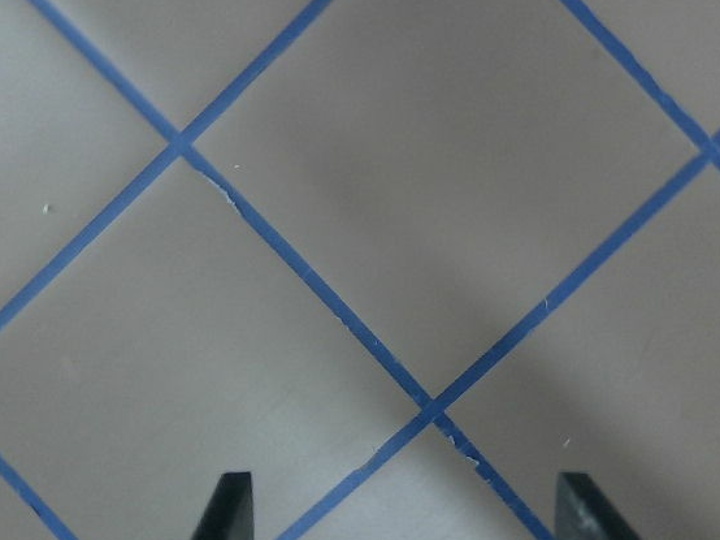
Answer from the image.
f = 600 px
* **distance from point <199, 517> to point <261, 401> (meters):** 0.094
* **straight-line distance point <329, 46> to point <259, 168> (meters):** 0.097
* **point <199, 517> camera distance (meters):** 0.421
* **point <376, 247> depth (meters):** 0.417
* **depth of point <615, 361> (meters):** 0.415
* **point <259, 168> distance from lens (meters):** 0.417
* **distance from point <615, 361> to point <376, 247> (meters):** 0.182
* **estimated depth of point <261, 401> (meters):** 0.419
